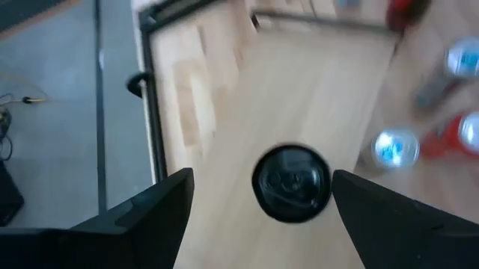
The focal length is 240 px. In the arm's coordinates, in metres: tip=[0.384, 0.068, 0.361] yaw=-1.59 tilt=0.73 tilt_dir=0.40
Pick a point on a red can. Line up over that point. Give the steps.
Red can: pixel (453, 139)
Going straight down, the gripper lands at: (310, 200)
Gap right in the image ~ 0.177 m
Gap up in the image ~ 0.070 m
Image right, in the arm's axes = (cos(yaw), sin(yaw)) = (cos(-1.59), sin(-1.59)) = (-0.019, -1.000)
Image up, in the arm's axes = (-sin(yaw), cos(yaw)) = (1.000, -0.019)
Move = gap right * image right + gap up * image up = 0.177 * (-0.019, -1.000) + 0.070 * (1.000, -0.019) = (0.067, -0.178) m
Goal = tip + move = (0.384, 0.068) + (0.067, -0.178) = (0.451, -0.110) m
Length of the move = sqrt(0.067**2 + (-0.178)**2) = 0.190 m
Lined up already (within 0.02 m)? 0.190 >= 0.02, so no
